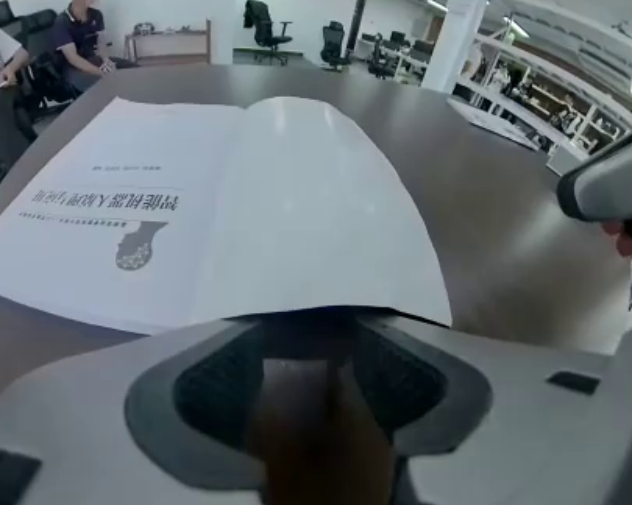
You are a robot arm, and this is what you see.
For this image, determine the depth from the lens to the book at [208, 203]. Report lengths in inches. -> 6
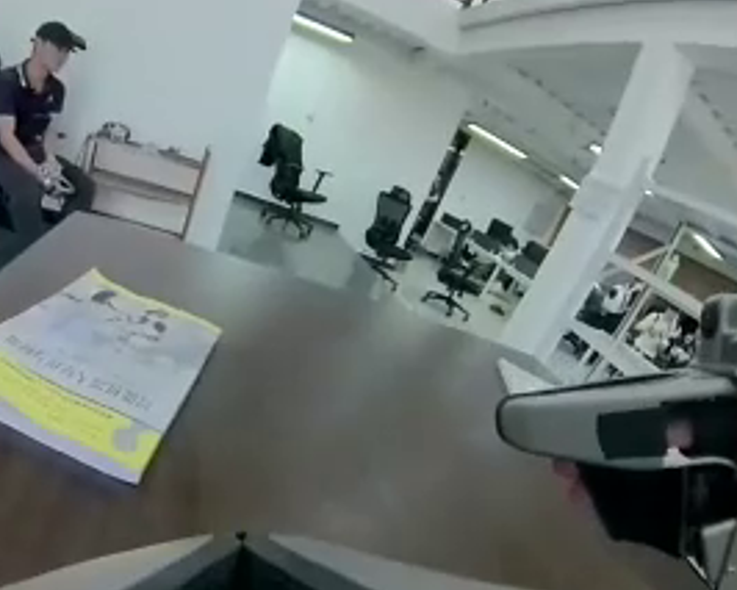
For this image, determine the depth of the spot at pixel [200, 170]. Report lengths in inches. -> 92
